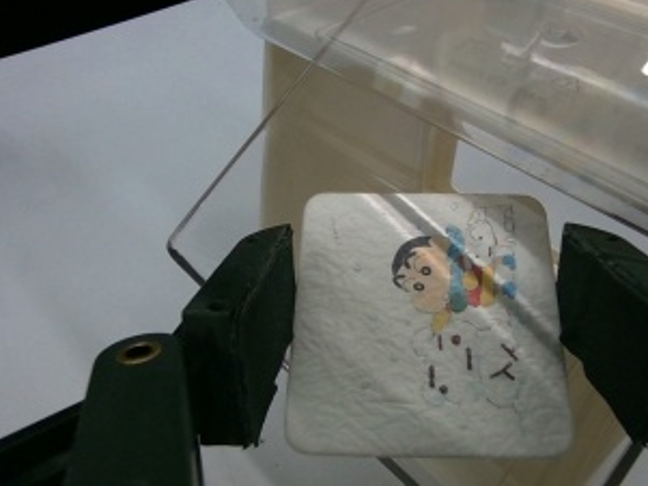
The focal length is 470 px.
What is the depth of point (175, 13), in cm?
43.0
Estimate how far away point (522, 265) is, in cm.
9.0
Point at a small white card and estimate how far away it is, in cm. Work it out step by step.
Pixel: (427, 368)
Edges: (296, 325), (558, 325)
Apparent size = 558 - 296 = 262 px
Actual size ≈ 4.9 cm
Depth = focal length · actual size / apparent size = 470 · 4.9 / 262 = 8.8 cm
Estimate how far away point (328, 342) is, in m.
0.086
